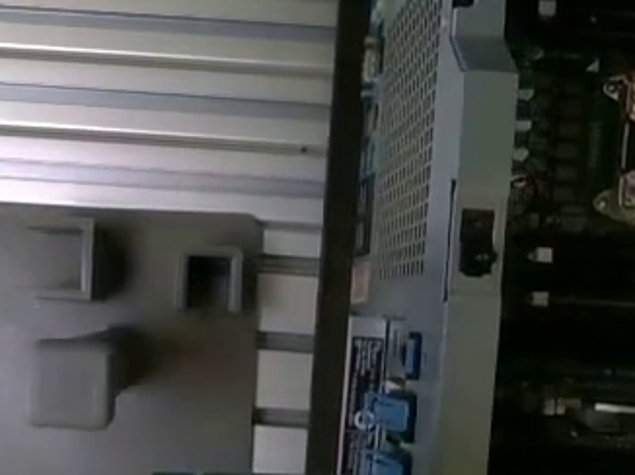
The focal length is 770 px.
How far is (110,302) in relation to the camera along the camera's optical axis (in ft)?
1.25

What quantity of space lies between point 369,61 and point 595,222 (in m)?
0.14

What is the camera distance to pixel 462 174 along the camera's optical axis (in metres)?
0.24

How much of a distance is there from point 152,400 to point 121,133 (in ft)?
0.45

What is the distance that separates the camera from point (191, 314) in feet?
1.27

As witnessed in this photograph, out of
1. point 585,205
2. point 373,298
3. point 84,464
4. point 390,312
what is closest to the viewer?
point 390,312

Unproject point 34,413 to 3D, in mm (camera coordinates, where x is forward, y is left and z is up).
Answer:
(241, 94, -58)

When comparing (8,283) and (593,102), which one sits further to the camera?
(593,102)

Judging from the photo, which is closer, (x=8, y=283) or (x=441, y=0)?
(x=441, y=0)

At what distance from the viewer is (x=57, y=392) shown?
242 millimetres

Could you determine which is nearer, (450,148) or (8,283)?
(450,148)

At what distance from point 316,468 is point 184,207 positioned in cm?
14.8

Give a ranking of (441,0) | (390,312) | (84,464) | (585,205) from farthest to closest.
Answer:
(585,205), (84,464), (390,312), (441,0)

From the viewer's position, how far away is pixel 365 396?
38.1cm

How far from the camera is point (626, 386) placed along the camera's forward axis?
393 mm

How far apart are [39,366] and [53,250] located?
0.15 meters

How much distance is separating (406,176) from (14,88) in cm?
21.7

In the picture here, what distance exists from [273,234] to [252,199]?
2.1 centimetres

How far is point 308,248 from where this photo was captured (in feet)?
1.32

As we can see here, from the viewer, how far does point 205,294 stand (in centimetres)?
37.6

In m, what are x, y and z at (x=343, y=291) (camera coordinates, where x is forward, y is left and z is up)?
(0.386, -0.012, -0.027)

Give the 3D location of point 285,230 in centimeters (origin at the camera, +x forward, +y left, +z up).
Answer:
(40.2, 1.7, 0.3)

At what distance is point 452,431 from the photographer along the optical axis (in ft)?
0.75
